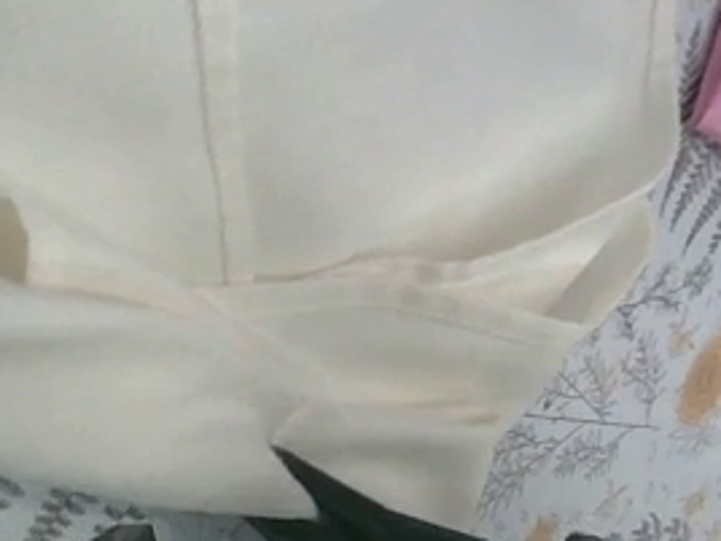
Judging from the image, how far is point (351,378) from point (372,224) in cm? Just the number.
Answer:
4.2
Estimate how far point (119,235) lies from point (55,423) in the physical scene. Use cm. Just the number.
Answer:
4.6
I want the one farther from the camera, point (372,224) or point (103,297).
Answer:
point (372,224)
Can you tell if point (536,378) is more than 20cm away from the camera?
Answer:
yes
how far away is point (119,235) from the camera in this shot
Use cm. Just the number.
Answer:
23.4
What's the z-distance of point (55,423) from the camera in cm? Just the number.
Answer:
21.1
